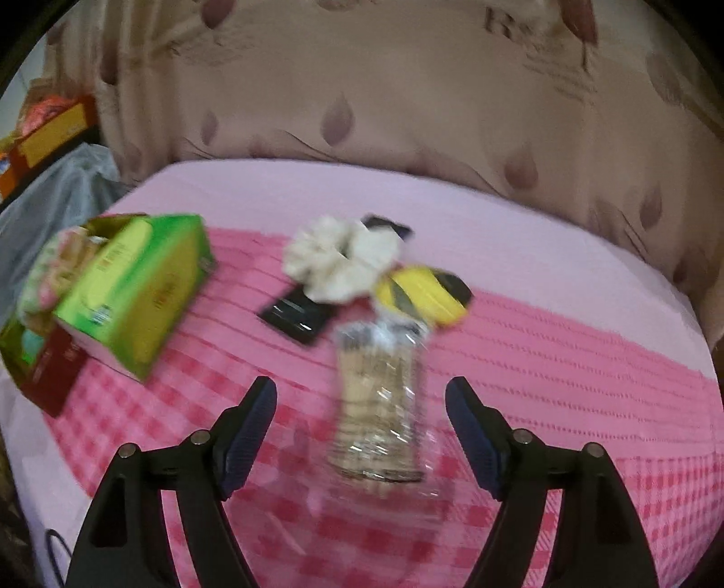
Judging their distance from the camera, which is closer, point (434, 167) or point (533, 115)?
point (533, 115)

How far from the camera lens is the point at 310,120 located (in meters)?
0.349

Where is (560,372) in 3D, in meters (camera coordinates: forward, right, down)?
(0.190, 0.172, 0.057)

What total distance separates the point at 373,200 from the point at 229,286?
0.214m

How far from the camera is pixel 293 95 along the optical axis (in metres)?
0.322

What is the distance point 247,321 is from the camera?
211 mm

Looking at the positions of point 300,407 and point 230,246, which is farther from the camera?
point 230,246

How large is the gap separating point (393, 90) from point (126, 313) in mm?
379

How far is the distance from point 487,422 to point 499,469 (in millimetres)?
18

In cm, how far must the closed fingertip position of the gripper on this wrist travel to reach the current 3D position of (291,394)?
6.9

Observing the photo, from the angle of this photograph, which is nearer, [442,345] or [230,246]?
[442,345]

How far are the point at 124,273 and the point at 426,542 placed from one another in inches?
10.49

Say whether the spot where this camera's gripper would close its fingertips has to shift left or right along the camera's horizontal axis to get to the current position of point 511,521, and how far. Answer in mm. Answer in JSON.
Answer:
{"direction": "right", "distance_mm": 33}

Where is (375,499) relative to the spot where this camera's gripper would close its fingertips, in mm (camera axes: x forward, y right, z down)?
(6, 8, 76)

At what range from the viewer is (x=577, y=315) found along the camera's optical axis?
23.5 cm

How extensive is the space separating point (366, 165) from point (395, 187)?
58 millimetres

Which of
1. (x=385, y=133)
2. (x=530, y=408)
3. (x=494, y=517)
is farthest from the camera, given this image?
(x=385, y=133)

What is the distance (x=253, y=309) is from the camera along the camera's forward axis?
0.716 ft

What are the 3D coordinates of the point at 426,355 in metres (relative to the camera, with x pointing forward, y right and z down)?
(0.201, 0.049, 0.037)

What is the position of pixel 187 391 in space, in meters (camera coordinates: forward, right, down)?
(0.168, -0.126, 0.062)

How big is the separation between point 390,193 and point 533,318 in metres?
0.249

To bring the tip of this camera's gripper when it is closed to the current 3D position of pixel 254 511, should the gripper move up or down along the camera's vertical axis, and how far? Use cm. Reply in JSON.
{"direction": "down", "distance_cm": 8.5}

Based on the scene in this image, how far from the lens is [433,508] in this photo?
131 millimetres

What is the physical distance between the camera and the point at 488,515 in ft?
0.408

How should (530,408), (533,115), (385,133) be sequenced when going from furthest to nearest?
(385,133) → (533,115) → (530,408)

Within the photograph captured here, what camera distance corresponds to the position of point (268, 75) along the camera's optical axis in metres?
0.301

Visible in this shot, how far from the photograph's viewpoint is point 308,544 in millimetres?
114
